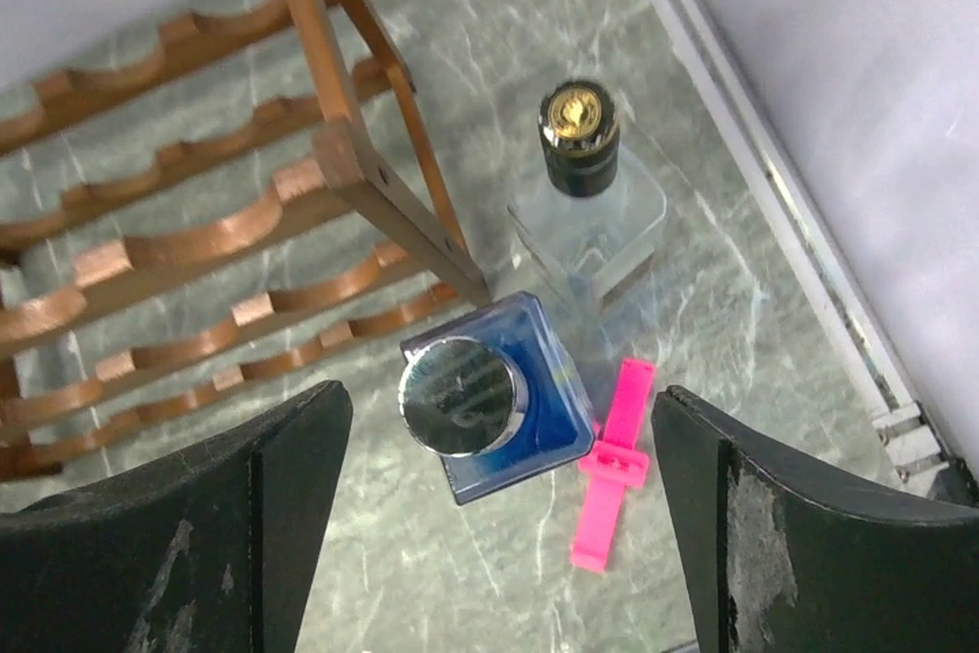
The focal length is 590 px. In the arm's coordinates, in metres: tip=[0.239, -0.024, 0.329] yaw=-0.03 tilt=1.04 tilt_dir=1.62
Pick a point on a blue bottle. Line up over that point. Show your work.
Blue bottle: at (494, 400)
Going straight down, the gripper lands at: (508, 399)
Offset right in the picture ≈ -0.003 m
Offset up in the picture ≈ 0.000 m
Picture right, in the arm's axes = (cos(yaw), sin(yaw)) = (cos(-0.03), sin(-0.03)) = (1.000, -0.030)
Picture up, in the arm's axes = (-sin(yaw), cos(yaw)) = (0.030, 1.000)
Move = offset right · picture right + offset up · picture up = -0.003 · (1.000, -0.030) + 0.000 · (0.030, 1.000) = (-0.003, 0.000) m
Target = tip + move = (0.239, -0.024) + (-0.003, 0.000) = (0.236, -0.024) m
Distance to move = √((-0.003)² + 0.000²) = 0.003 m
Lined up already (within 0.02 m)? 0.003 < 0.02, so yes
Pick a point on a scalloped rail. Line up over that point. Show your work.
Scalloped rail: at (133, 268)
Going straight down, the gripper lands at: (508, 399)
Offset right in the picture ≈ -0.166 m
Offset up in the picture ≈ 0.057 m
Picture right, in the arm's axes = (cos(yaw), sin(yaw)) = (cos(-0.03), sin(-0.03)) = (1.000, -0.030)
Picture up, in the arm's axes = (-sin(yaw), cos(yaw)) = (0.030, 1.000)
Move = offset right · picture right + offset up · picture up = -0.166 · (1.000, -0.030) + 0.057 · (0.030, 1.000) = (-0.164, 0.062) m
Target = tip + move = (0.239, -0.024) + (-0.164, 0.062) = (0.075, 0.038) m
Distance to move = √((-0.164)² + 0.062²) = 0.175 m
Lined up already (within 0.02 m)? 0.175 ≥ 0.02, so no
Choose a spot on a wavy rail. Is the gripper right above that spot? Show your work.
Wavy rail: at (346, 333)
Going straight down, the gripper lands at: (508, 399)
Offset right in the picture ≈ -0.173 m
Offset up in the picture ≈ 0.063 m
Picture right, in the arm's axes = (cos(yaw), sin(yaw)) = (cos(-0.03), sin(-0.03)) = (1.000, -0.030)
Picture up, in the arm's axes = (-sin(yaw), cos(yaw)) = (0.030, 1.000)
Move = offset right · picture right + offset up · picture up = -0.173 · (1.000, -0.030) + 0.063 · (0.030, 1.000) = (-0.171, 0.068) m
Target = tip + move = (0.239, -0.024) + (-0.171, 0.068) = (0.068, 0.044) m
Distance to move = √((-0.171)² + 0.068²) = 0.184 m
Lined up (within 0.02 m)? 0.184 ≥ 0.02, so no
